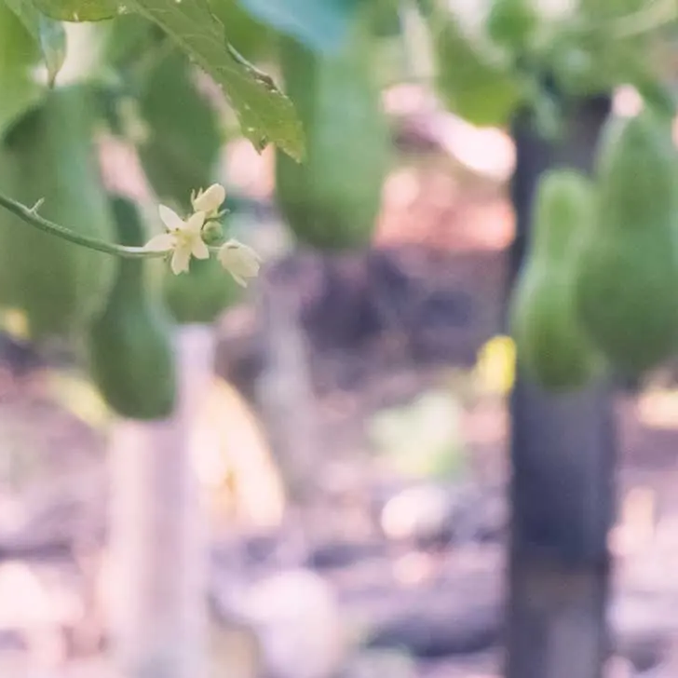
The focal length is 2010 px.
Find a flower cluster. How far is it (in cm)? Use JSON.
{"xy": [203, 237], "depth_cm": 49.7}
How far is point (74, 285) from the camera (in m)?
0.69
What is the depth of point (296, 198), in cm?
74.4
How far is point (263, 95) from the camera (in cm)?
50.2
